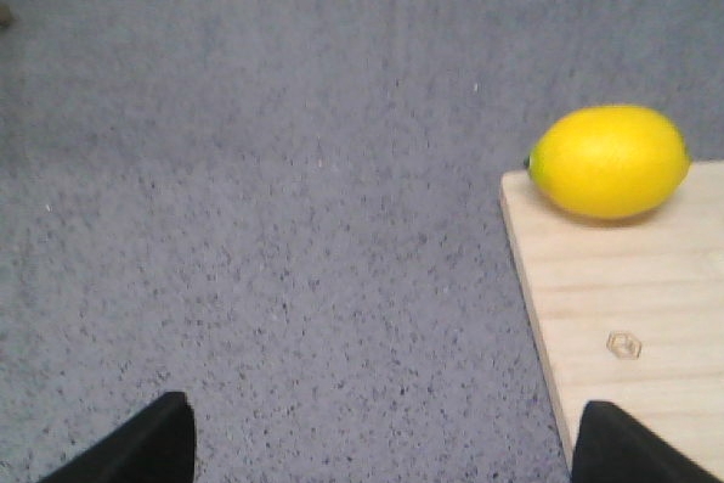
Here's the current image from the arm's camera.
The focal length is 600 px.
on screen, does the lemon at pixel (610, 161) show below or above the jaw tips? above
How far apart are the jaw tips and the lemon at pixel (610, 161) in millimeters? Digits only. 255
